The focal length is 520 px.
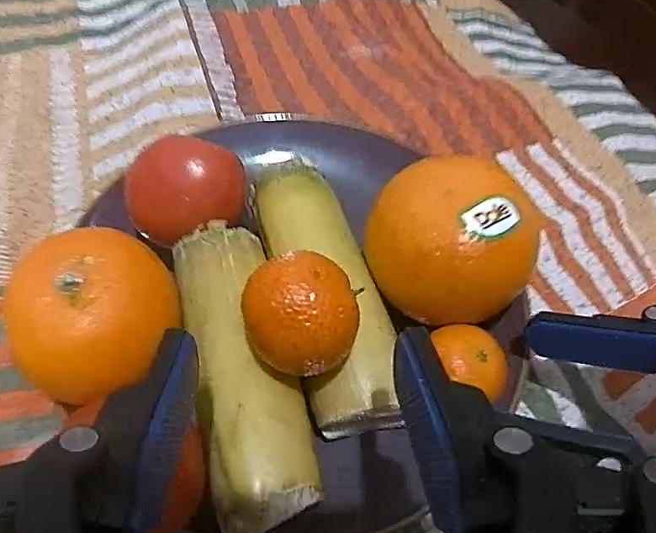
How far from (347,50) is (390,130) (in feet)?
0.294

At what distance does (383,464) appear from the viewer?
0.577 ft

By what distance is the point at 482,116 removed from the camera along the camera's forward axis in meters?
0.285

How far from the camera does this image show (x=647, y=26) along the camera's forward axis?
5.006 feet

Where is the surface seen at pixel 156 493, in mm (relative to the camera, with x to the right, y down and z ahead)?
(-30, 41, 82)

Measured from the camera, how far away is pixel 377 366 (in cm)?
16.8

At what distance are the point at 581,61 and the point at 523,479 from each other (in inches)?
75.19

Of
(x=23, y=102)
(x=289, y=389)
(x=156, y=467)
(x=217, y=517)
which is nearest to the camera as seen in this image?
(x=156, y=467)

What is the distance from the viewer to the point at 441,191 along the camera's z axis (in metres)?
0.176

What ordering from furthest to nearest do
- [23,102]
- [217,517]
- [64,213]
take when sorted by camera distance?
[23,102] → [64,213] → [217,517]

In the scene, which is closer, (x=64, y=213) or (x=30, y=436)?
(x=30, y=436)

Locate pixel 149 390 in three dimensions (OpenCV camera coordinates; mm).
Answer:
(-34, 25, 95)

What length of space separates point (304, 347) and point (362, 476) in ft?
0.201

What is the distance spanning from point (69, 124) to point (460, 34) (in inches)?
11.88

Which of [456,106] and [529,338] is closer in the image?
[529,338]

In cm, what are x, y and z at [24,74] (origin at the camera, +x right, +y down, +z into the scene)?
(-19.7, -12.1, 27.7)

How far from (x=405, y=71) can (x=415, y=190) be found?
0.529 ft

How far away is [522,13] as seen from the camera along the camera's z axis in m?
1.717

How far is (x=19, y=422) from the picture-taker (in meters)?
0.167

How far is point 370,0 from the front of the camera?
355 millimetres

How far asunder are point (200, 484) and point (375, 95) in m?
0.235

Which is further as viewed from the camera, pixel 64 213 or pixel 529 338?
pixel 64 213

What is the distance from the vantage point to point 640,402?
0.195 m
